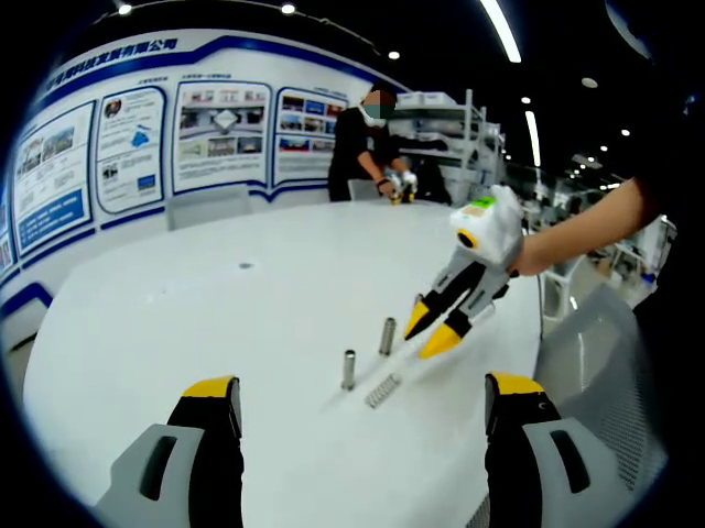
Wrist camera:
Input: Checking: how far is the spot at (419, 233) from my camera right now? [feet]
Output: 2.9
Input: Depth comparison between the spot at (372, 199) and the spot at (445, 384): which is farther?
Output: spot at (372, 199)
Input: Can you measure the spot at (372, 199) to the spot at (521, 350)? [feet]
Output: 4.8
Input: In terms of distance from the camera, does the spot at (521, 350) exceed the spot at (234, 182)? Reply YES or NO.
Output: NO
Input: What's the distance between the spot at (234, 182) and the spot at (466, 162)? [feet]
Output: 7.3
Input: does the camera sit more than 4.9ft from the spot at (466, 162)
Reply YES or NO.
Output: YES
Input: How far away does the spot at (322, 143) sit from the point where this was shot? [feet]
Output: 7.8
